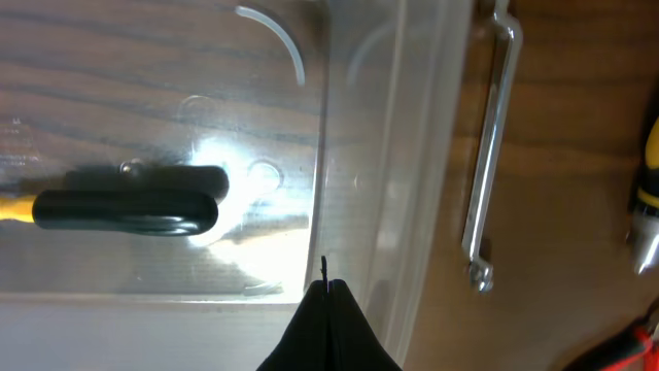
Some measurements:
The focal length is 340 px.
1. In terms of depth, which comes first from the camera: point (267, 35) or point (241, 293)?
point (267, 35)
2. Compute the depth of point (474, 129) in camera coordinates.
approximately 16.0 cm
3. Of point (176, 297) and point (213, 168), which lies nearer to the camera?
point (213, 168)
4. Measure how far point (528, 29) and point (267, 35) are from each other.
approximately 11.2 cm
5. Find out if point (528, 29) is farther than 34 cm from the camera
nope
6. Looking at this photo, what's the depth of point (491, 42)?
approximately 14.4 cm
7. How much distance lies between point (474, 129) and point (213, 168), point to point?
approximately 12.7 cm
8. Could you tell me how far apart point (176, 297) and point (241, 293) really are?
approximately 3.7 cm
